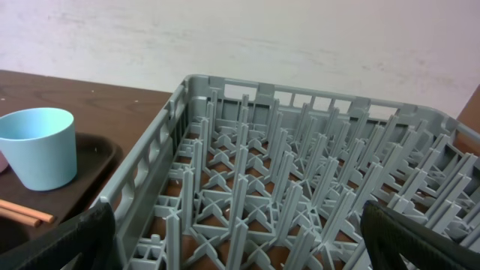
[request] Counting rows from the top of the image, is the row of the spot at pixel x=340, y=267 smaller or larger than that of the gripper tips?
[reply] Larger.
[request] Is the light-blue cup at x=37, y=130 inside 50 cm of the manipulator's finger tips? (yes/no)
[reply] Yes.
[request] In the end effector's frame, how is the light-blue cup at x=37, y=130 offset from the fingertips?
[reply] 25.3 cm left, 5.1 cm down and 20.4 cm forward.
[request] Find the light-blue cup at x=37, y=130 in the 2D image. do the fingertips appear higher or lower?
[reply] Lower.
